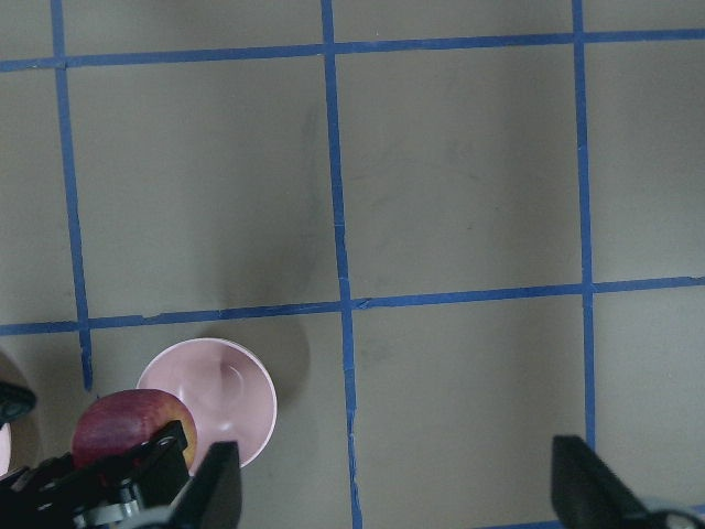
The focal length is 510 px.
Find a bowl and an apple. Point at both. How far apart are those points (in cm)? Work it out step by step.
Bowl: pixel (224, 385), depth ~ 48.3 cm
Apple: pixel (123, 419), depth ~ 33.7 cm
Gap in the image plane ~ 3.1 cm
Depth gap = 48.3 - 33.7 = 14.6 cm
Distance = sqrt(gap in the image plane**2 + depth gap**2) = sqrt(3.1**2 + 14.6**2) = 14.9 cm
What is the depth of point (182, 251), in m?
0.472
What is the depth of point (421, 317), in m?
0.487
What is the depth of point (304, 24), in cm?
46.2
